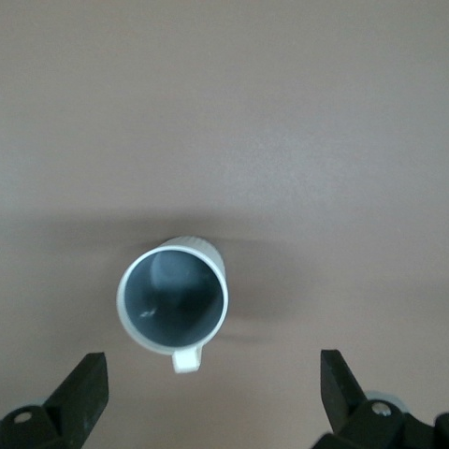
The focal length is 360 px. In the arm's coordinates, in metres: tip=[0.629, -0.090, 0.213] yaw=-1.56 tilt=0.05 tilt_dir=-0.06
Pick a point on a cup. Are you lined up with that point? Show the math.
Cup: pixel (172, 292)
Where the gripper would land: (222, 289)
Offset right in the image ≈ -0.053 m
Offset up in the image ≈ -0.020 m
Image right, in the arm's axes = (cos(yaw), sin(yaw)) = (cos(-1.56), sin(-1.56)) = (0.011, -1.000)
Image up, in the arm's axes = (-sin(yaw), cos(yaw)) = (1.000, 0.011)
Move = offset right · image right + offset up · image up = -0.053 · (0.011, -1.000) + (-0.020) · (1.000, 0.011) = (-0.021, 0.053) m
Target = tip + move = (0.629, -0.090) + (-0.021, 0.053) = (0.608, -0.037) m
Length of the move = √((-0.021)² + 0.053²) = 0.057 m
Lined up (within 0.02 m)? 0.057 ≥ 0.02, so no
